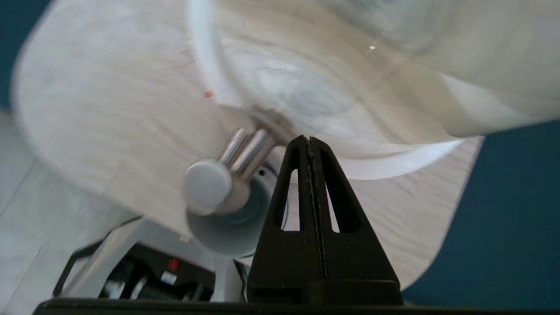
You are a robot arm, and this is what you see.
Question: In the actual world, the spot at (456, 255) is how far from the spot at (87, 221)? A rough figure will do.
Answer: Straight line: 1309 mm.

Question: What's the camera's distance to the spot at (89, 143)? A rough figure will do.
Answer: The spot at (89, 143) sits about 377 mm away.

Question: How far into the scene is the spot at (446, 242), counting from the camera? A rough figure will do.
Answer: Somewhere near 724 mm.

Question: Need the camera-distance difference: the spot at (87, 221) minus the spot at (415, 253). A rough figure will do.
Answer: Around 730 mm, I think.

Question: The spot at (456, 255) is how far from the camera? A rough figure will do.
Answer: I'd say 723 mm.

